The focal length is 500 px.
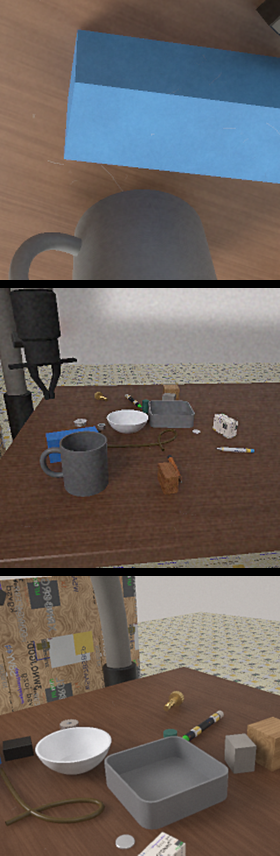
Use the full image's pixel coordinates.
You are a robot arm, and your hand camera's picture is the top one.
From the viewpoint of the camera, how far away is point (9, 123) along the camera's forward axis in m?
0.256

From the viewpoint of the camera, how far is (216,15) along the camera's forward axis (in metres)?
0.233

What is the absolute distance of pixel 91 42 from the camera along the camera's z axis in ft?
0.724

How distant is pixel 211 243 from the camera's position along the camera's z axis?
1.047 ft

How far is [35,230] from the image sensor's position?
0.301m

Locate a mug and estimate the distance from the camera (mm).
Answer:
[150, 276], 238 mm

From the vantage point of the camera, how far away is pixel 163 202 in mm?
283
